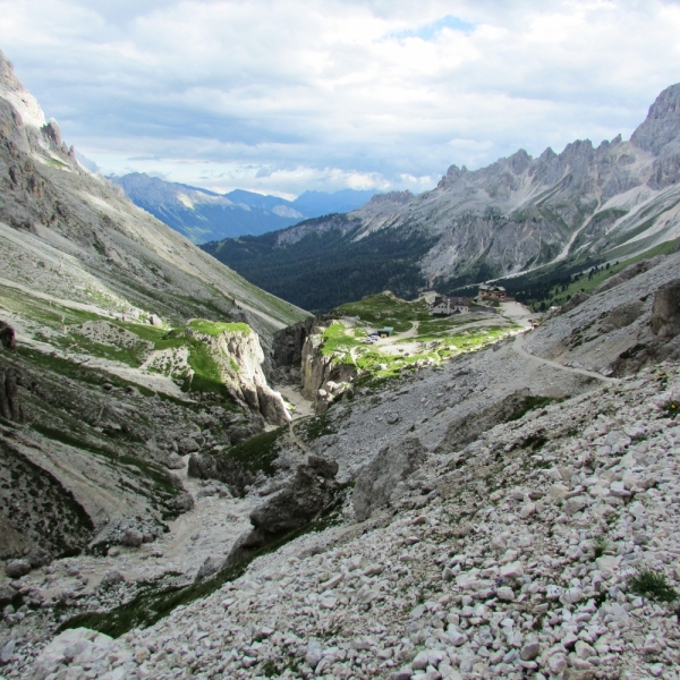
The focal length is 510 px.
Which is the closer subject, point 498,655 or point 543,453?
point 498,655

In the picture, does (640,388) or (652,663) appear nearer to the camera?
(652,663)

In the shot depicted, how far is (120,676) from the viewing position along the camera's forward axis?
20.9m

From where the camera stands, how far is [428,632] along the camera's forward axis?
48.4 ft

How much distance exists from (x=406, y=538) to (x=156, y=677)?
1100 centimetres

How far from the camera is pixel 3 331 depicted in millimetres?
75875

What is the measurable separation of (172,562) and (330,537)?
2598 cm

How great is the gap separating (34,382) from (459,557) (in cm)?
6750

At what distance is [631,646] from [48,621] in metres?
38.8

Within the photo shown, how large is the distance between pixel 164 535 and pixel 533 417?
39698 mm

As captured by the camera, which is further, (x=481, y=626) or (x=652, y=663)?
(x=481, y=626)

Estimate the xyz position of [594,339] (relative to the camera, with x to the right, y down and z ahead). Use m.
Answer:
(30.95, -0.07, 61.47)

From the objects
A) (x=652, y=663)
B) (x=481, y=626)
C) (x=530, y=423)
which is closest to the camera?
(x=652, y=663)

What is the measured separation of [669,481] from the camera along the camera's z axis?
53.5 ft

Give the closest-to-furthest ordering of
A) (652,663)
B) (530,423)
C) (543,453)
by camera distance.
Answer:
(652,663), (543,453), (530,423)

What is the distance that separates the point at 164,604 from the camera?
3122cm

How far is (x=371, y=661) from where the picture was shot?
15.0 metres

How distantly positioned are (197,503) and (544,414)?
45541 mm

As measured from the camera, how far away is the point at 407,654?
14.5 meters

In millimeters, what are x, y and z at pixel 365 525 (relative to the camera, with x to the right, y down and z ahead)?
(1352, 9827, 26797)

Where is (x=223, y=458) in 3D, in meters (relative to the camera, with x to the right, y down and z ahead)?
(-16.47, 16.79, 71.62)

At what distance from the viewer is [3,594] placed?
36.4m

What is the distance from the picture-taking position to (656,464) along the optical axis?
1747cm
